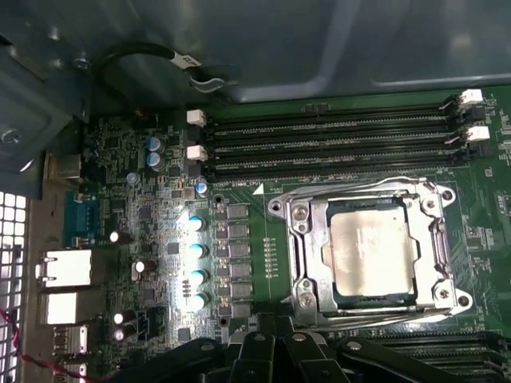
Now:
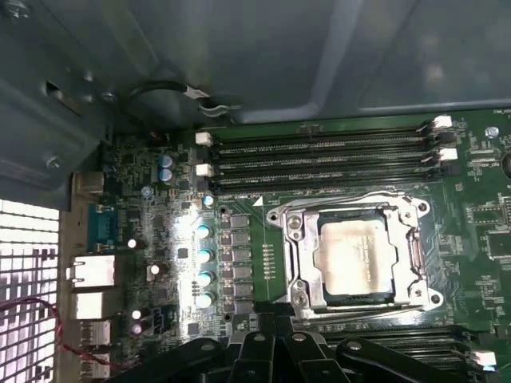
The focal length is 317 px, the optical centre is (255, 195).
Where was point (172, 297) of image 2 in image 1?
[161, 298]
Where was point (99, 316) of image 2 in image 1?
[73, 320]
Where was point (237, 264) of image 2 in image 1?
[234, 261]
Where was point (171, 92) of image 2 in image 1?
[156, 59]
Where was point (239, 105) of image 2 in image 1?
[237, 80]
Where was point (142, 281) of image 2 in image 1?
[126, 280]
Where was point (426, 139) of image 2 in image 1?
[451, 117]
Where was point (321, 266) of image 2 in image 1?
[331, 262]
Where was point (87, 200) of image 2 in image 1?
[63, 187]
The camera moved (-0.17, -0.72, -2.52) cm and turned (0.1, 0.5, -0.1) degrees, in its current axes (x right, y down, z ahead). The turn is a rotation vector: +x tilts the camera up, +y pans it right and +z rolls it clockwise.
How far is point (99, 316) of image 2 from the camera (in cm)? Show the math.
In image 1: (73, 320)
Lens distortion: small
Corrected for the turn = (73, 320) rotated by (-0.1, -0.5, 0.1) degrees = (69, 321)
Shift in x = 69 − 99 = -30 px
Pixels from centre = 69 − 255 = -186 px
Depth = (focal length × move right − pixels from centre × move ahead) / shift = (317 × (-0.17) − (-186) × (-2.52)) / (-30) = (-53.89 − 468.72) / (-30) = -522.61 / (-30) = 17.4 cm
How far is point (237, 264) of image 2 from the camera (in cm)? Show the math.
In image 1: (234, 261)
Lens distortion: small
Corrected for the turn = (234, 261) rotated by (-0.1, -0.5, 0.1) degrees = (231, 262)
Shift in x = 231 − 237 = -6 px, too small to triangulate
Depth by eye ≈ 19.8 cm
